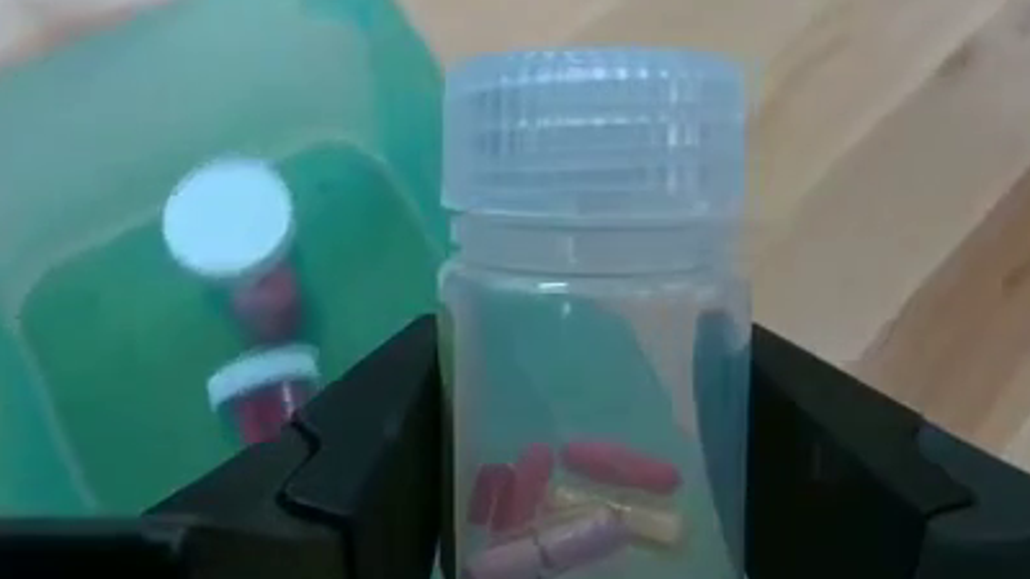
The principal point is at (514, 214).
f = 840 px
Report the vector from the camera to the bottle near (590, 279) as three numbers in mm, with axes x right, y down, z forward. Answer: [8, 7, 84]
